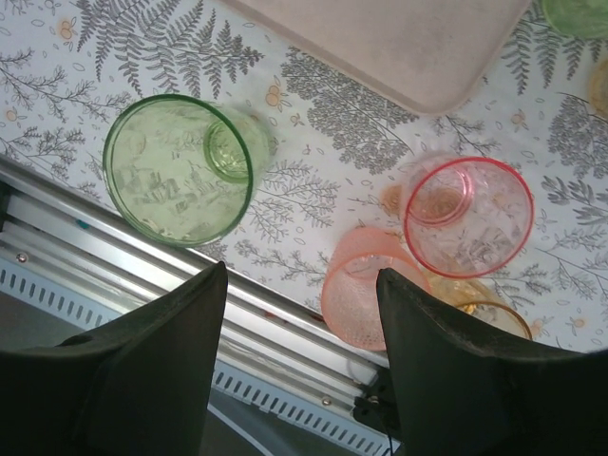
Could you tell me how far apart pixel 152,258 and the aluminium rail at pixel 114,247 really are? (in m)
0.040 m.
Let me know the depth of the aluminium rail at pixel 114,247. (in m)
0.372 m.
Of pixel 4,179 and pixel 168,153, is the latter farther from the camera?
No.
